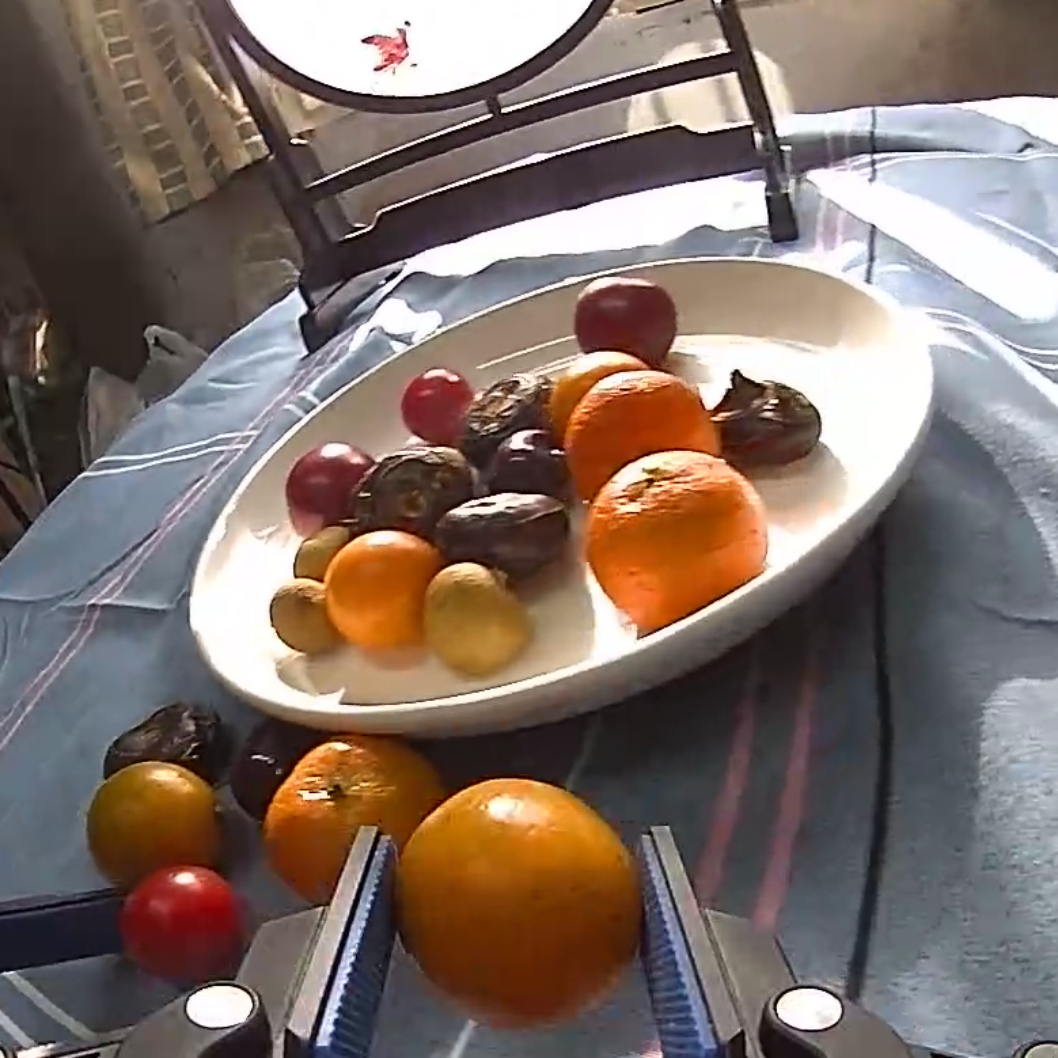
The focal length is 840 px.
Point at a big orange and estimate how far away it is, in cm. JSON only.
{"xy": [674, 527], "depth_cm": 18.8}
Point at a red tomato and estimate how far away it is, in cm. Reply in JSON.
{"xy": [184, 913], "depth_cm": 18.2}
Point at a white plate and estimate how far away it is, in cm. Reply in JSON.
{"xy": [810, 330], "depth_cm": 28.0}
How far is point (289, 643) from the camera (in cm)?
25.3
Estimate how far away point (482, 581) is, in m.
0.219
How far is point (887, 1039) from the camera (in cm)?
7.2
